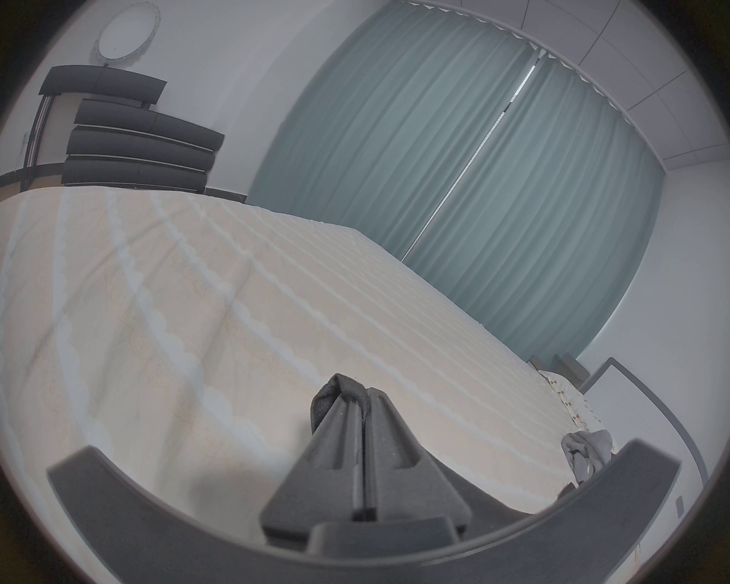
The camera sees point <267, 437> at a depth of 4 inches.
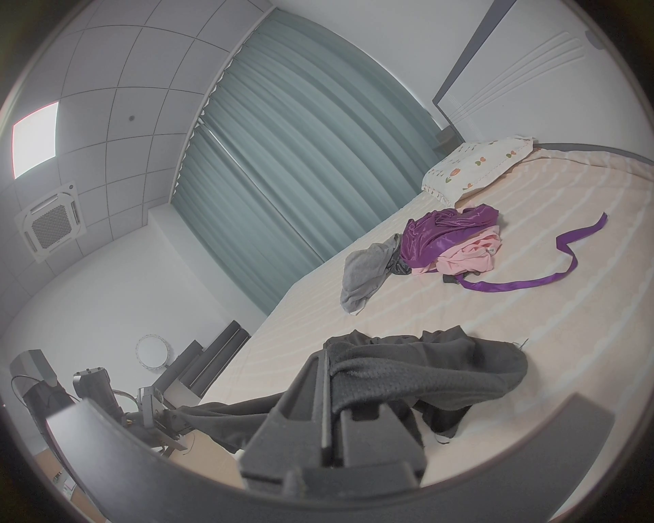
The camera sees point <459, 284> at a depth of 12 inches.
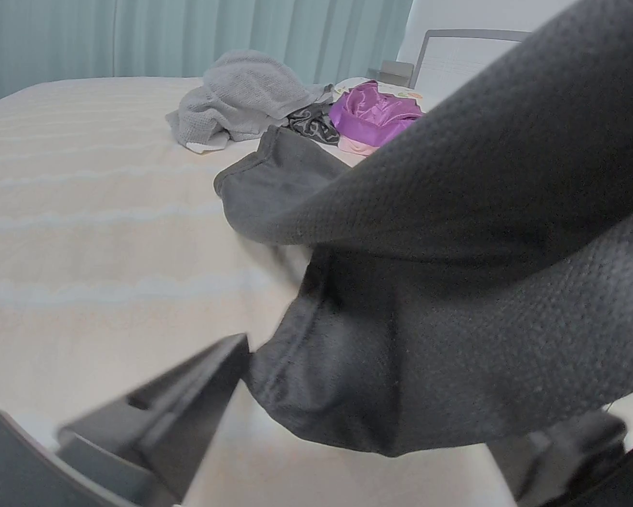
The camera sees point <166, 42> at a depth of 37 inches.
